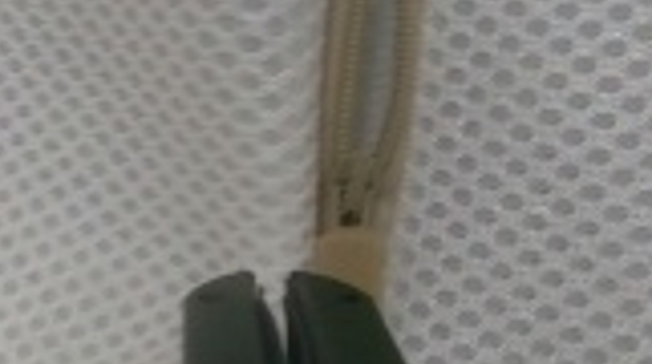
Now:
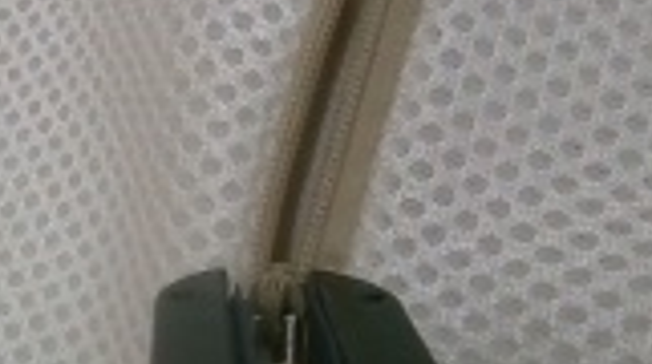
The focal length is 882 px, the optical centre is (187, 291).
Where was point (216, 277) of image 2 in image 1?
moved
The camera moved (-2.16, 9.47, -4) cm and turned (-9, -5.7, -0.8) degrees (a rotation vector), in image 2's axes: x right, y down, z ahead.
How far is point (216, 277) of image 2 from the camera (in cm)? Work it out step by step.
In image 1: it moved, so can't triangulate
Estimated depth ≈ 10.0 cm
